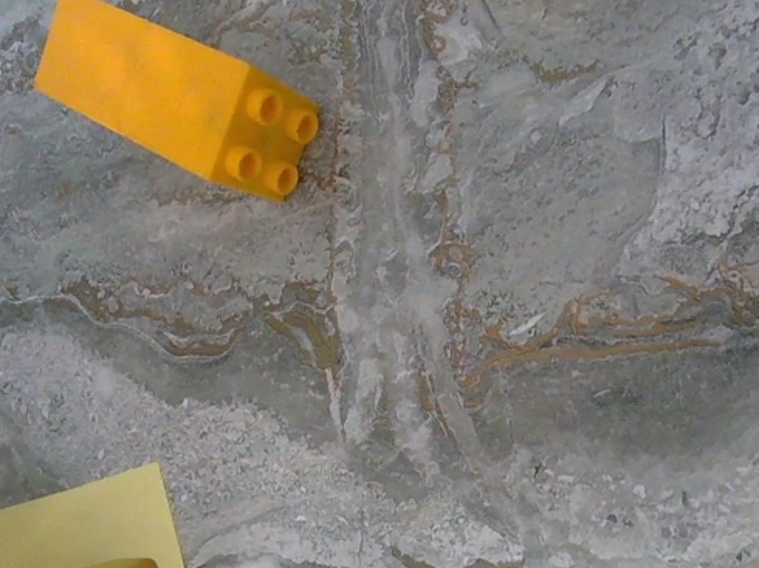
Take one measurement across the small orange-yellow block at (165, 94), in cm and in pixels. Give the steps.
Physical size: about 8.3 cm
Edge pixels: (47, 43), (303, 154)
Apparent size = sqrt((303 - 47)^2 + (154 - 43)^2) = 279 px
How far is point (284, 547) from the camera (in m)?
0.193
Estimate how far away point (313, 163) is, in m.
0.183
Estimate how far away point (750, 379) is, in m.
0.141
